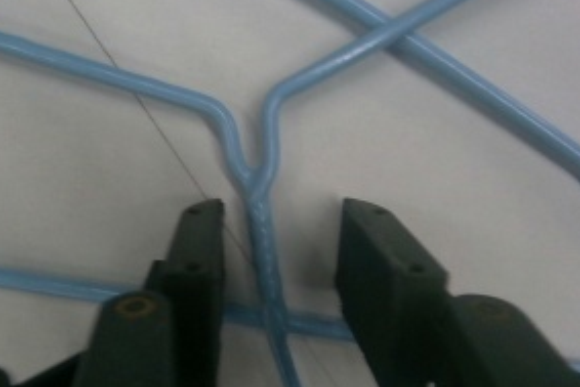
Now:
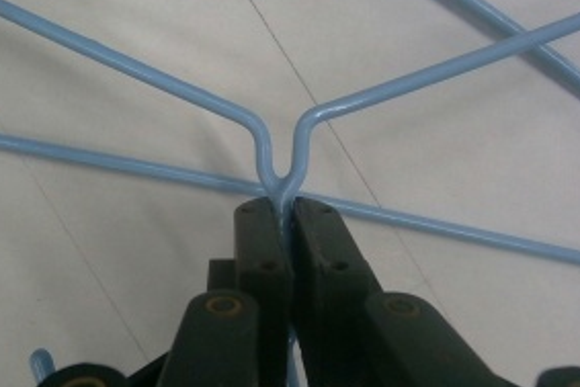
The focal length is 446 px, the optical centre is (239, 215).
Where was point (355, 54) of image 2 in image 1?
[238, 105]
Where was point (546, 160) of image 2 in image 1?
[499, 236]
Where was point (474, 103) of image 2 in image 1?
[400, 164]
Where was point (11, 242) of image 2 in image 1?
out of view
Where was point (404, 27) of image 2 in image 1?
[302, 66]
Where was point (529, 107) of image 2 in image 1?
[474, 166]
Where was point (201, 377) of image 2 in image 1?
on the gripper
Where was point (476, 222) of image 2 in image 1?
hidden
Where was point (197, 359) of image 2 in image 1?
on the gripper
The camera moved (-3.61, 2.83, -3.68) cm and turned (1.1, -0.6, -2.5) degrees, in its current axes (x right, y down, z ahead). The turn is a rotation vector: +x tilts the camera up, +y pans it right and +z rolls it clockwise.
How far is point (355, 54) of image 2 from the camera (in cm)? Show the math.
Same point in image 1: (238, 105)
Lens distortion: small
Corrected for the turn = (238, 105) rotated by (-1.1, 0.6, 2.5) degrees = (247, 114)
Shift in x = 247 - 355 = -108 px
Pixels from centre = 247 - 239 = 8 px
Depth = (focal length * move right - pixels from centre * move ahead) / shift = (446 * (-3.61) - 8 * (-3.68)) / (-108) = (-1610.06 - (-29.44)) / (-108) = -1580.62 / (-108) = 14.6 cm
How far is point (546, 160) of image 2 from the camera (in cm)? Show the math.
Same point in image 1: (499, 236)
Lens distortion: small
Corrected for the turn = (499, 236) rotated by (-1.1, 0.6, 2.5) degrees = (504, 256)
Shift in y = 256 - 160 = 96 px
Pixels from centre = 256 - 215 = 41 px
Depth = (focal length * move down - pixels from centre * move ahead) / shift = (446 * 2.83 - 41 * (-3.68)) / 96 = (1262.18 - (-150.88)) / 96 = 1413.06 / 96 = 14.7 cm
